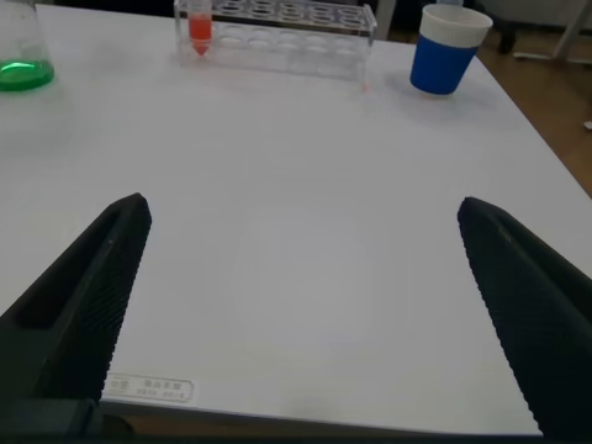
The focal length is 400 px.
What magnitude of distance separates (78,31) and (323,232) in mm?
485

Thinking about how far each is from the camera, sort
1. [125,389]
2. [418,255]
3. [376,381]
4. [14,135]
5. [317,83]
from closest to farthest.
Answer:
[125,389] < [376,381] < [418,255] < [14,135] < [317,83]

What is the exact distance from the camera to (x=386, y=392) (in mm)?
232

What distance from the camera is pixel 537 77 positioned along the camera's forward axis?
2.581 m

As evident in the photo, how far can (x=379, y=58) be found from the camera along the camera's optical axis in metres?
0.588

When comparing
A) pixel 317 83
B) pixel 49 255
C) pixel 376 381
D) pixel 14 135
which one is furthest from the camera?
pixel 317 83

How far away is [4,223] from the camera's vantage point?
28.2 centimetres

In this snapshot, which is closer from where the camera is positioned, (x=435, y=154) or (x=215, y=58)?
(x=435, y=154)

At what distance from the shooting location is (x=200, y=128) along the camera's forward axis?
405 mm

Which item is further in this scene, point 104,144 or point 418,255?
point 104,144

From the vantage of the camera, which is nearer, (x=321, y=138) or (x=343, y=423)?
(x=343, y=423)

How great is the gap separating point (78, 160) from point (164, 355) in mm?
211

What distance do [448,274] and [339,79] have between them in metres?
0.316

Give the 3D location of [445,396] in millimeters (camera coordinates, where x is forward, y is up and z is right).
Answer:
(235, -101, 87)

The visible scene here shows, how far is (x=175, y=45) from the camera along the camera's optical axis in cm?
54.7

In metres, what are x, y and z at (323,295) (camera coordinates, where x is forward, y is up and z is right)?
(0.275, -0.050, 0.019)

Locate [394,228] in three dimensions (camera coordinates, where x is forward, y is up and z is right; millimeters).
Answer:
(333, -6, 80)

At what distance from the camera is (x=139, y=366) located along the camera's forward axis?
0.222 metres

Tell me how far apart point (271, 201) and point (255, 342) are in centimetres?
13.1

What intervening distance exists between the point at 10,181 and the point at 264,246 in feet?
0.715

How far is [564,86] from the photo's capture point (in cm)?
251.2

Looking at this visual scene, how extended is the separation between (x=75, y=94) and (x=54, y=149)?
0.106 metres

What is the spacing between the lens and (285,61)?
0.518 metres
